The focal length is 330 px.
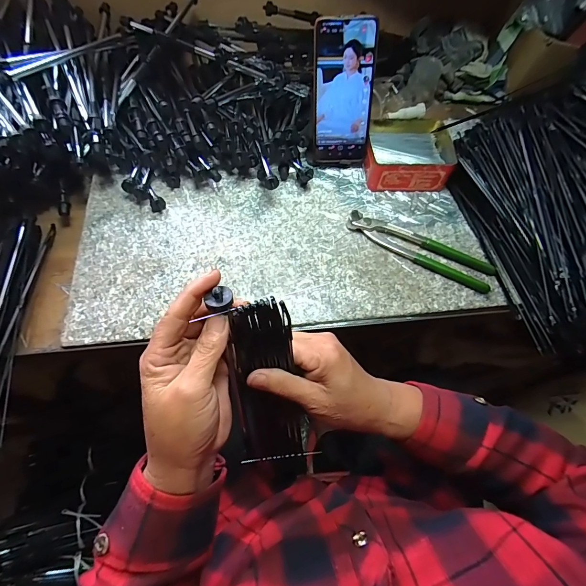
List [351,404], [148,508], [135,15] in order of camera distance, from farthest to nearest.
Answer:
[135,15] → [351,404] → [148,508]

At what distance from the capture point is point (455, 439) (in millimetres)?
285

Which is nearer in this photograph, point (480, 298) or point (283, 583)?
point (283, 583)

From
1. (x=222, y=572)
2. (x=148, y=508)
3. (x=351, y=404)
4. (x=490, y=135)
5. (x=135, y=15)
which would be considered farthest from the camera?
(x=135, y=15)

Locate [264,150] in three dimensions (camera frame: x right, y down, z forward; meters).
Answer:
(-0.039, -0.197, 0.460)

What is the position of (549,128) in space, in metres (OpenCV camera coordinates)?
(0.350, -0.224, 0.453)

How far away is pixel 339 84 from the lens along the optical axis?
442 millimetres

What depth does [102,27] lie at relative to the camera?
0.578m

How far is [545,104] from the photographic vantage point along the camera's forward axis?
0.469m

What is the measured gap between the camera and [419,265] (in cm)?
44.2

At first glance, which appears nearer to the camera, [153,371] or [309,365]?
[153,371]

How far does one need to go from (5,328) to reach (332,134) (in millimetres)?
482

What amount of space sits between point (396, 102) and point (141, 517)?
0.707 meters

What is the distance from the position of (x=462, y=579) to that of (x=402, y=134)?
0.534 metres

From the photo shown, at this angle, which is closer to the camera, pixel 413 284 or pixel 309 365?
pixel 309 365

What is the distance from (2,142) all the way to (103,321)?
0.794 feet

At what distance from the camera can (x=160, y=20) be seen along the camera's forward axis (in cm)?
57.6

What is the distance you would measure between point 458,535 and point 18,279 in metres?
0.532

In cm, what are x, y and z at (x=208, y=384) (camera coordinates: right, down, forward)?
(-5.5, 6.0, 21.9)

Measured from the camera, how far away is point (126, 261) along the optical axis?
0.429 meters

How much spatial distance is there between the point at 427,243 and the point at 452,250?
34 mm

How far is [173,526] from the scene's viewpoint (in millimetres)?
227

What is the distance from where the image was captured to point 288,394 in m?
0.267
